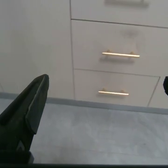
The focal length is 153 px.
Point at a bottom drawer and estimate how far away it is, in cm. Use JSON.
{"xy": [114, 84], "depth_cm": 72.1}
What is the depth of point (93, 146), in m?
0.743
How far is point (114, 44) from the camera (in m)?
0.589
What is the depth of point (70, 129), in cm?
79.4
